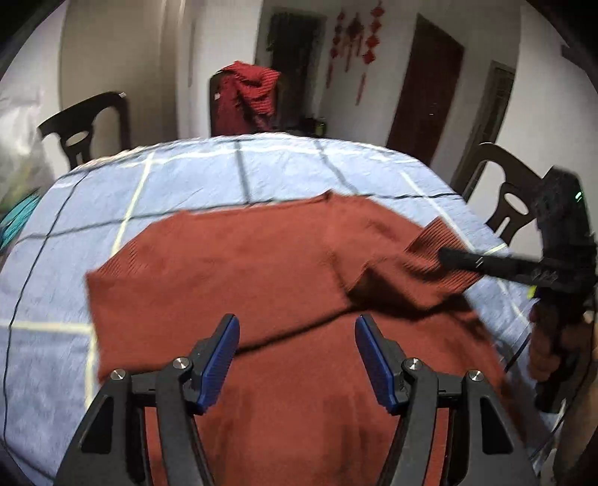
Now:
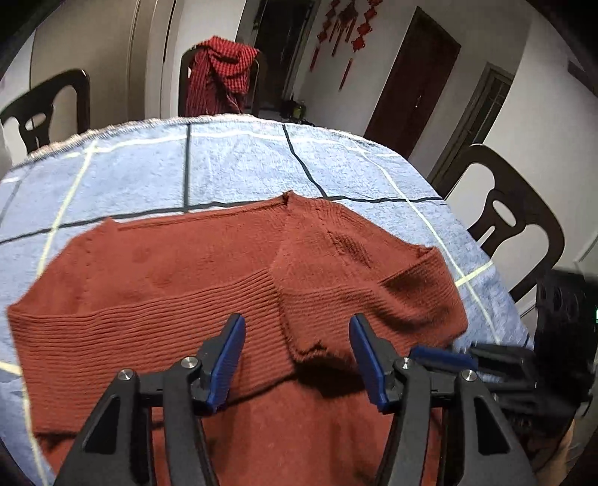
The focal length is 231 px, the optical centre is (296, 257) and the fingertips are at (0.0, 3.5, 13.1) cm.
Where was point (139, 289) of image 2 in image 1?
[218, 258]
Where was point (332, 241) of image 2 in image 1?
[367, 224]
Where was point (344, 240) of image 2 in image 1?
[376, 223]
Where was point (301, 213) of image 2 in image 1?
[340, 205]
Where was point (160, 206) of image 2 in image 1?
[226, 202]
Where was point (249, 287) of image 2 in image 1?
[308, 254]
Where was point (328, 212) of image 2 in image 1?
[361, 205]
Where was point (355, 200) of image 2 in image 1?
[381, 197]
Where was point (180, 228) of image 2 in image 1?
[247, 216]
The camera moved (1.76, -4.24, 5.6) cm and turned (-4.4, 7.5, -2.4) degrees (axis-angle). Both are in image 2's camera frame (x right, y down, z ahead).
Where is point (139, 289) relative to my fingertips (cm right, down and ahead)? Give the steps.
Same point in image 1: (218, 258)
Lens distortion: too large to triangulate
Depth by eye ≈ 13.8 cm
Right of the camera ≈ -11.3 cm
Down from the camera ≈ 2.3 cm
Offset = (right, down, depth) − fingertips = (-11.3, 2.3, 13.8) − (0.0, 3.5, 13.1) = (-11.3, -1.2, 0.7) cm
Between the fingers? no
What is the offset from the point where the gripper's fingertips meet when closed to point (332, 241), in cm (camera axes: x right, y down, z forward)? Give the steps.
Same point in image 1: (367, 224)
Lens distortion: small
Corrected for the turn = (367, 224) rotated by (4.4, -7.5, 2.4) degrees = (337, 209)
Shift in y = 209 − 241 = -32 px
Pixels from centre = 209 − 257 = -48 px
Depth = (focal length × move down − pixels from centre × move ahead) / shift = (231 × (-4.24) − (-48) × 5.6) / (-32) = (-979.44 − (-268.8)) / (-32) = -710.64 / (-32) = 22.2 cm
Right of the camera = (x − centre x) × depth / focal length = (332 − 296) × 22.2 / 231 = 3.5 cm
Down from the camera = (y − centre y) × depth / focal length = (241 − 257) × 22.2 / 231 = -1.5 cm
Offset = (right, down, depth) − fingertips = (3.5, -1.5, 22.2) − (0.0, 3.5, 13.1) = (3.5, -5.0, 9.1) cm
Between the fingers? no
